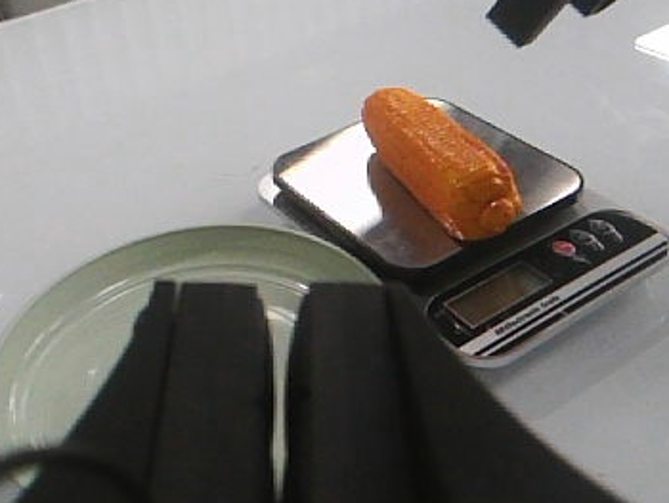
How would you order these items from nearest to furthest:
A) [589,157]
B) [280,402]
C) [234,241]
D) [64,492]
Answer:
1. [64,492]
2. [280,402]
3. [234,241]
4. [589,157]

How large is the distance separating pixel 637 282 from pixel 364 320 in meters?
0.409

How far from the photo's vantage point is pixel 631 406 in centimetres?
45.0

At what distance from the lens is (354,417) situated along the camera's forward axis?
92mm

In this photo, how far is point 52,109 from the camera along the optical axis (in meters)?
0.720

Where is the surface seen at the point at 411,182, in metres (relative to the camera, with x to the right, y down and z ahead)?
(0.042, -0.037, 0.510)

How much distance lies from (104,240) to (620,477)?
32.0 centimetres

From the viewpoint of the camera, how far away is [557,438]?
438 millimetres

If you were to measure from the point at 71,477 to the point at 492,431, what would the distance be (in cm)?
3.5

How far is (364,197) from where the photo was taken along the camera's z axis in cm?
52.8

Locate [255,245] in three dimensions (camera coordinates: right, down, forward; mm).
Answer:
(-44, -3, 526)

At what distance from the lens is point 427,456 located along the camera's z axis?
82mm

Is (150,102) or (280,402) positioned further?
(150,102)

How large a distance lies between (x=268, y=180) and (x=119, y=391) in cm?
47.9

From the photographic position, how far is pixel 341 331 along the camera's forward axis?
105 mm

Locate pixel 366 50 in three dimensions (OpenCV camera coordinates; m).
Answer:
(0.027, -0.165, 0.764)

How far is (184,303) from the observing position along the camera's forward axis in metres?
0.107

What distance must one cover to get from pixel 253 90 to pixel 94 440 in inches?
25.66

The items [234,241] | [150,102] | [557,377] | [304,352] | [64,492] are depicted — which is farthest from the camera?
[150,102]

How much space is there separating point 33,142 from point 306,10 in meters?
0.293

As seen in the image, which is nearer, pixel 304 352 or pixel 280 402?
pixel 304 352

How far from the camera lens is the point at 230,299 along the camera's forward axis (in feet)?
0.356

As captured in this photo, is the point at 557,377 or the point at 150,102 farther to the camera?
the point at 150,102
